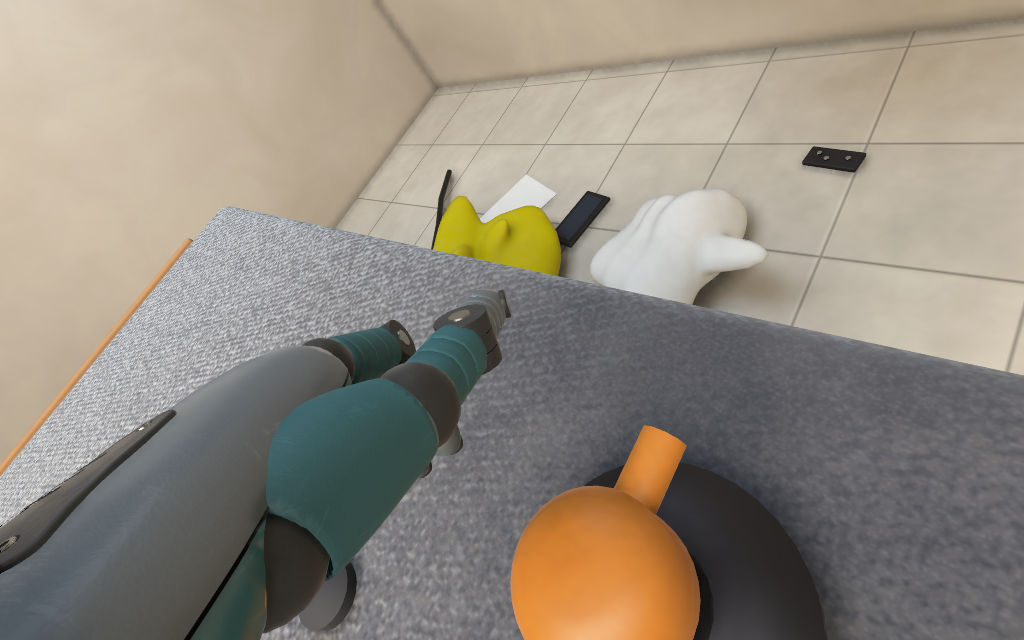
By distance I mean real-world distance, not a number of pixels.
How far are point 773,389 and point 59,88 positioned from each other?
195.4 centimetres

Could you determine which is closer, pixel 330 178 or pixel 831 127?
pixel 831 127

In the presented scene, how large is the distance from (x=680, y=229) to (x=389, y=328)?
3.223 ft

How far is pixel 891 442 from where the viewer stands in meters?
0.214

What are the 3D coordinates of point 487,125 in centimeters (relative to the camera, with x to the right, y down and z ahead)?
(-9.3, -73.6, 193.2)

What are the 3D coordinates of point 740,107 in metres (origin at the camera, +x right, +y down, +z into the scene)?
(0.595, -0.553, 1.330)

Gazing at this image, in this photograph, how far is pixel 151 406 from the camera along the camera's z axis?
0.565 meters

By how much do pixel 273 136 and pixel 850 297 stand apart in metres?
1.866

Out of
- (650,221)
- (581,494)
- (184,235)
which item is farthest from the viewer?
(184,235)

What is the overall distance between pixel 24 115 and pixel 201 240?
1161 mm

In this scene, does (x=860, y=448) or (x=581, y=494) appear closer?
(x=581, y=494)

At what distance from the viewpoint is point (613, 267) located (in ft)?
3.765

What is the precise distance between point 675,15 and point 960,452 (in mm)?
1570

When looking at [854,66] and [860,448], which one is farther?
[854,66]

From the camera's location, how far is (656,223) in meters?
1.117

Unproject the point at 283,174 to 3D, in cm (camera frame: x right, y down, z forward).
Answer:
(-85.9, -54.7, 192.0)

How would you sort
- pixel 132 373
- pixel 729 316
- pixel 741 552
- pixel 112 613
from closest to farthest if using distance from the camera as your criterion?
pixel 112 613 < pixel 741 552 < pixel 729 316 < pixel 132 373

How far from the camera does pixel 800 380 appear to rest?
244mm

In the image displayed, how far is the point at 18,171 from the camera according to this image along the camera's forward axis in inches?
55.54

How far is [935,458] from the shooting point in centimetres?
20.4

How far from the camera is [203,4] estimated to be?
162.8cm

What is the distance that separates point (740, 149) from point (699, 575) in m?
1.291

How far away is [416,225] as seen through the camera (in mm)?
1817
